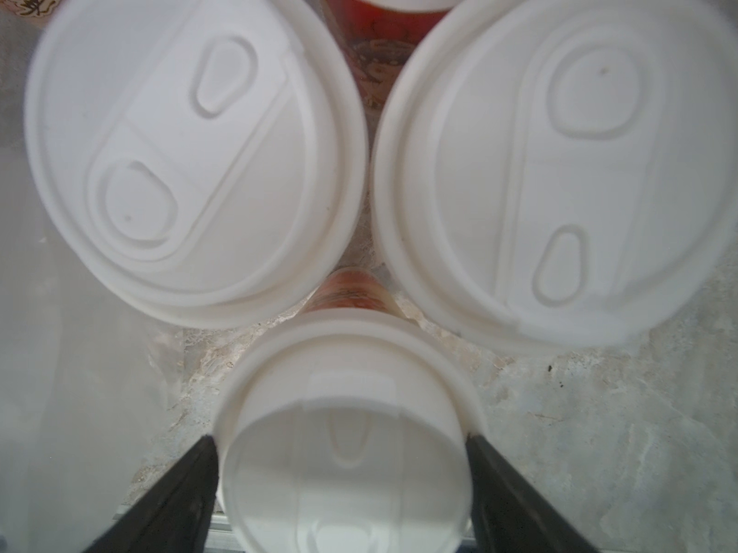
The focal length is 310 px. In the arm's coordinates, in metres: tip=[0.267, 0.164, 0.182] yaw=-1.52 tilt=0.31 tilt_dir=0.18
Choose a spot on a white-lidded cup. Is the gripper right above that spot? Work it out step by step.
White-lidded cup: pixel (350, 406)
Spot straight below the gripper: (349, 453)
Error right in the image ≈ 0.000 m
Error up in the image ≈ 0.025 m
Image right, in the arm's axes = (cos(yaw), sin(yaw)) = (cos(-1.52), sin(-1.52)) = (0.051, -0.999)
Image up, in the arm's axes = (-sin(yaw), cos(yaw)) = (0.999, 0.051)
Move = error right × image right + error up × image up = 0.000 × (0.051, -0.999) + 0.025 × (0.999, 0.051) = (0.025, 0.001) m
New position = tip + move = (0.267, 0.164) + (0.025, 0.001) = (0.292, 0.165) m
Length of the move = √(0.025² + 0.001²) = 0.025 m
Lined up (within 0.02 m)? 0.025 ≥ 0.02, so no
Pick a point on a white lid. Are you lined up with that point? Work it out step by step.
White lid: pixel (196, 135)
Spot straight below the gripper: (349, 453)
Error right in the image ≈ -0.036 m
Error up in the image ≈ 0.083 m
Image right, in the arm's axes = (cos(yaw), sin(yaw)) = (cos(-1.52), sin(-1.52)) = (0.051, -0.999)
Image up, in the arm's axes = (-sin(yaw), cos(yaw)) = (0.999, 0.051)
Move = error right × image right + error up × image up = -0.036 × (0.051, -0.999) + 0.083 × (0.999, 0.051) = (0.081, 0.040) m
New position = tip + move = (0.267, 0.164) + (0.081, 0.040) = (0.348, 0.204) m
Length of the move = √(0.081² + 0.040²) = 0.090 m
Lined up (within 0.02 m)? 0.090 ≥ 0.02, so no
